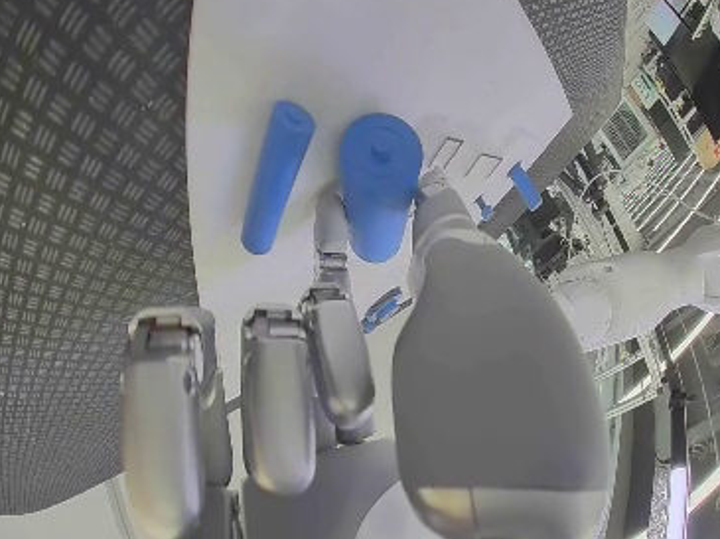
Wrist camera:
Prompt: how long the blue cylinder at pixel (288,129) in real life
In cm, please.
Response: The overall length of the blue cylinder at pixel (288,129) works out to 5.0 cm.

